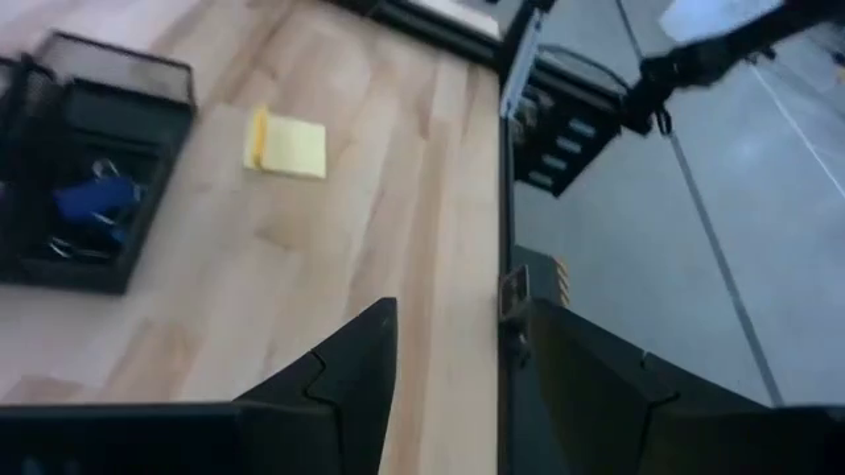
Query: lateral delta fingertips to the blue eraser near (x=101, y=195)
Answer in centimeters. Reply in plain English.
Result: The lateral shift required before the jaws line up with the blue eraser near (x=101, y=195) is 24.3 cm to the left.
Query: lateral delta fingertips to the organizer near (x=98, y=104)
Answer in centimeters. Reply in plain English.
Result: The lateral shift required before the jaws line up with the organizer near (x=98, y=104) is 30.2 cm to the left.
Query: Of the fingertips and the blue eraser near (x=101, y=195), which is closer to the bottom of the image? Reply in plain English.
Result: The fingertips are nearer the bottom of the image than the blue eraser near (x=101, y=195).
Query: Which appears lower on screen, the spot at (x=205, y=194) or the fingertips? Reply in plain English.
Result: The fingertips are lower in the 2D image.
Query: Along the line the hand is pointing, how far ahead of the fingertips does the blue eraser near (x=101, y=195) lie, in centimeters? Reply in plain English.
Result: To be level with the blue eraser near (x=101, y=195), the gripper must still advance 19.7 cm.
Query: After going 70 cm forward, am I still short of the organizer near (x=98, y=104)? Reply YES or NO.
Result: NO
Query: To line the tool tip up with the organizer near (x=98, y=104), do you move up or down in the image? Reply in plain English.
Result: For the jaws to point directly at the organizer near (x=98, y=104), the camera frame direction is up.
